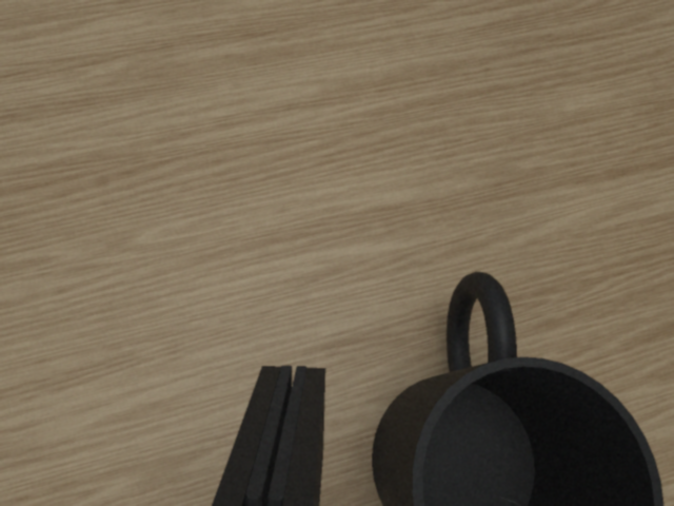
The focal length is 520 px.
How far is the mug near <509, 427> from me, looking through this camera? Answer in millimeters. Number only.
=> 235
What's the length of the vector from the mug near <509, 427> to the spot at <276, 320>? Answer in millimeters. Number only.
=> 117
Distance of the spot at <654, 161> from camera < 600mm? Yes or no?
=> yes
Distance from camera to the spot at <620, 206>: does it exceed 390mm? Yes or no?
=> no
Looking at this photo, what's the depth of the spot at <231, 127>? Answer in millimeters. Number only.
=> 273
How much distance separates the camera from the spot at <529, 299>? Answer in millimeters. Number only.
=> 257
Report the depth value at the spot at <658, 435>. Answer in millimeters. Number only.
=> 243
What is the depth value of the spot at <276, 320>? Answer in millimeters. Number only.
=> 245
